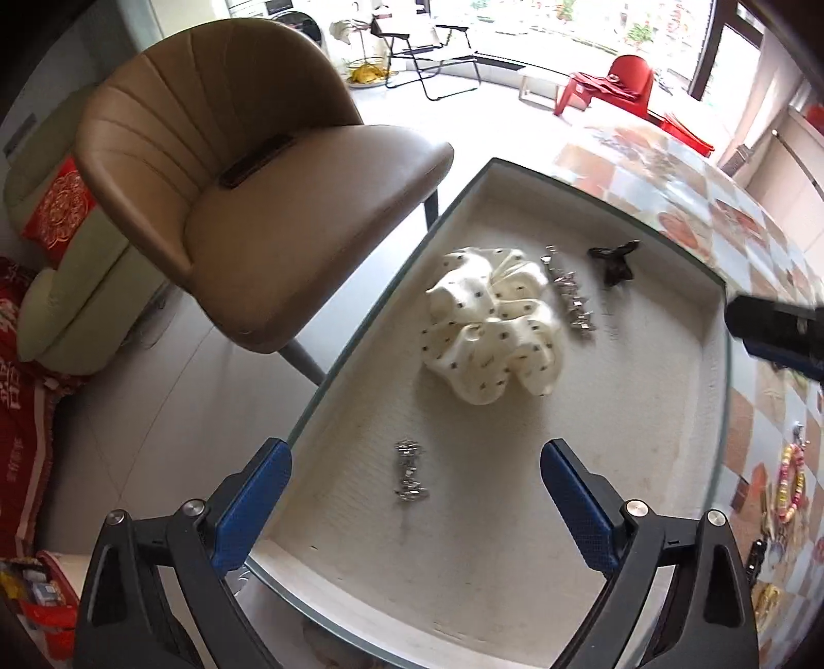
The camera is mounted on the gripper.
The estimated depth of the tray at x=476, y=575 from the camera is 12.9 cm.
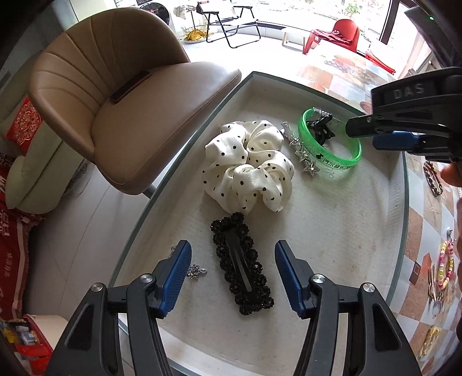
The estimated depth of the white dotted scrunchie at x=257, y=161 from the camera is 14.1 cm.
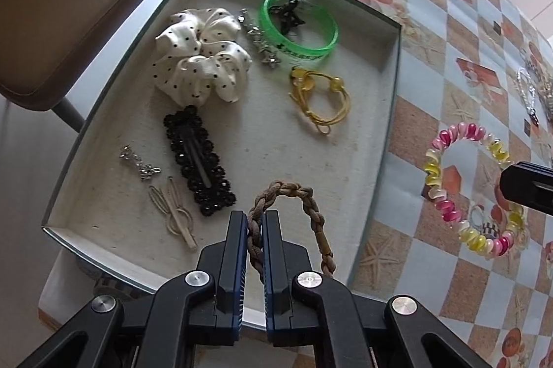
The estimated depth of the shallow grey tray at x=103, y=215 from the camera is 20.2 cm.
